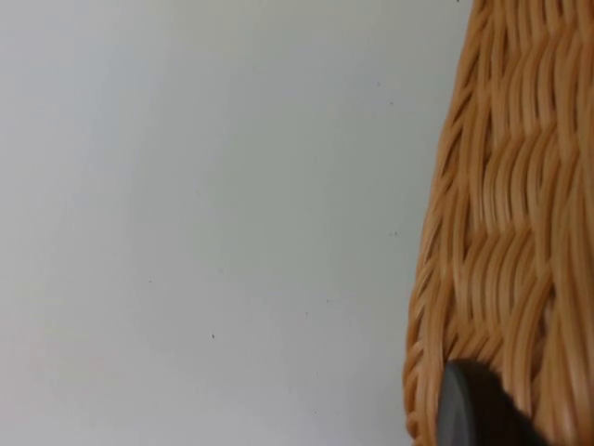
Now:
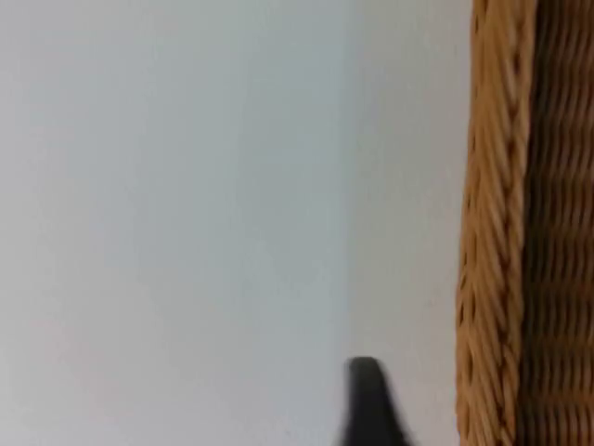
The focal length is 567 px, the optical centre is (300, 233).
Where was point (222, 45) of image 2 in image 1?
out of view
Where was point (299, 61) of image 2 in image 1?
out of view
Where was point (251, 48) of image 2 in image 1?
out of view
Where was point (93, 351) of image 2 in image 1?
out of view
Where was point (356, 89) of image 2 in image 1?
out of view
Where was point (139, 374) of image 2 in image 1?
[10, 222]
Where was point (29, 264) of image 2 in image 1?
out of view
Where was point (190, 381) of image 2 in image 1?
[81, 248]
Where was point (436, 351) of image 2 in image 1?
[389, 280]
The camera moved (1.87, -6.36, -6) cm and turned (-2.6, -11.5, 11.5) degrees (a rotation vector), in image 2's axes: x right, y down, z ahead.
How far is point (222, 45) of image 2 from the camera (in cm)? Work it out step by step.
In image 1: out of view, so can't triangulate
Estimated depth ≈ 28.0 cm
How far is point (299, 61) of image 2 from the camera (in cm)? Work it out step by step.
In image 1: out of view, so can't triangulate
Estimated depth ≈ 28.8 cm
